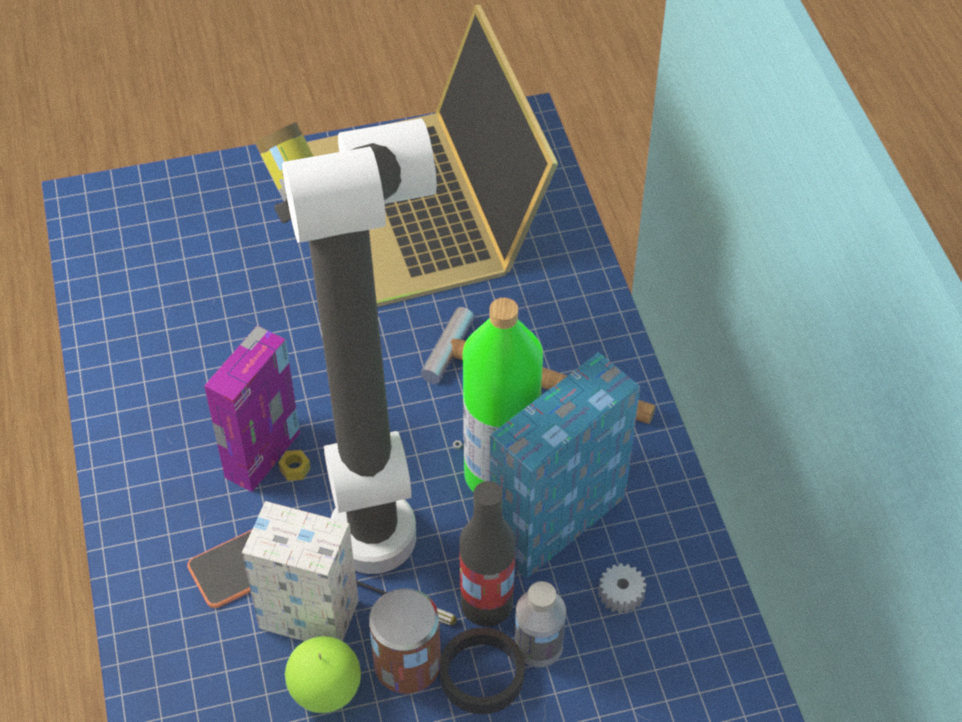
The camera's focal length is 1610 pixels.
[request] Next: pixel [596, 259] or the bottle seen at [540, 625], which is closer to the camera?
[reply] the bottle seen at [540, 625]
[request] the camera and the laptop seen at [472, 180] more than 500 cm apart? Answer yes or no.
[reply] no
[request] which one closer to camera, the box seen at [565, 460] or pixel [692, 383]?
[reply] the box seen at [565, 460]
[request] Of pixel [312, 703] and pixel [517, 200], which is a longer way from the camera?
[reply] pixel [517, 200]
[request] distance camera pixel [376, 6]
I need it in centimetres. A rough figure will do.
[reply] about 374 cm
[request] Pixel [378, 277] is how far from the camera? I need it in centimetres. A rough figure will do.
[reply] about 213 cm
